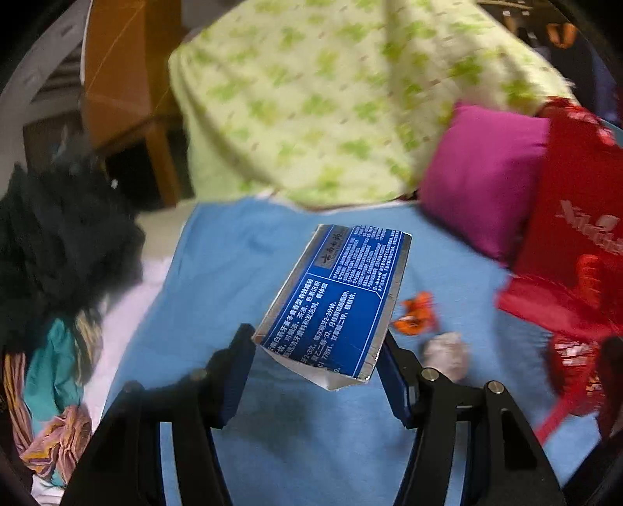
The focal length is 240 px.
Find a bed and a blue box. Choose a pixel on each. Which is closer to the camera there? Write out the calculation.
Bed: pixel (241, 257), depth ≈ 53.4 cm
Blue box: pixel (335, 304), depth ≈ 10.7 cm
Comparison: 10.7 < 53.4
Closer: blue box
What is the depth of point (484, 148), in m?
0.379
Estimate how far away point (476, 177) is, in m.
0.391
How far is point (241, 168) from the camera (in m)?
0.859
